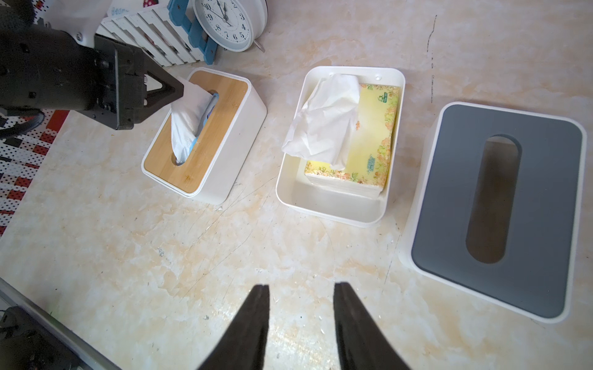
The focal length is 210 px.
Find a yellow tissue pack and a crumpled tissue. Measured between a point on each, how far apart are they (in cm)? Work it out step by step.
Yellow tissue pack: pixel (375, 140), depth ≈ 24.0 cm
Crumpled tissue: pixel (323, 121), depth ≈ 25.5 cm
Difference across the image ≈ 6.3 cm
Depth difference = 25.5 − 24.0 = 1.5 cm
Total distance = √(difference across the image² + depth difference²) = √(6.3² + 1.5²) = 6.5 cm
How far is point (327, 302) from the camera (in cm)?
25.9
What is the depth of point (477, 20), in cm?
31.5
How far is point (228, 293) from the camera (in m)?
0.29
